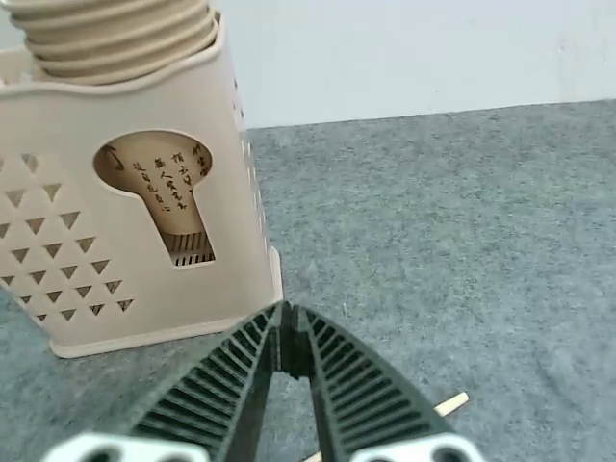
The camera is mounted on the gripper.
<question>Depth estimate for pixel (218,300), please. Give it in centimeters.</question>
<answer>24.6</answer>
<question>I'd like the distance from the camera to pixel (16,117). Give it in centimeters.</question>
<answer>16.1</answer>
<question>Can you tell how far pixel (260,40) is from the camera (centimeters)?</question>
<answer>40.7</answer>
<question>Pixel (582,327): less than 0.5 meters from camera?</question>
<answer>Yes.</answer>
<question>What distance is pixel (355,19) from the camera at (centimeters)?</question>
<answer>39.3</answer>
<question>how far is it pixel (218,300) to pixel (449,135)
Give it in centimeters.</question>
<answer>27.7</answer>
